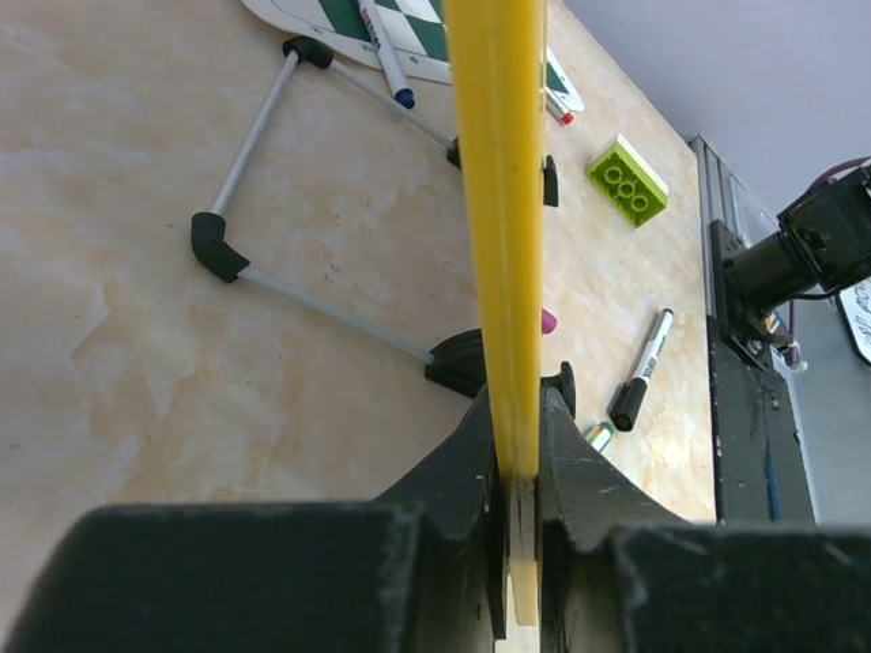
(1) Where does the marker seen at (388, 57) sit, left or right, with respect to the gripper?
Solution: left
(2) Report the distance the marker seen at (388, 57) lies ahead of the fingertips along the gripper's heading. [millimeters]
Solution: approximately 251 millimeters
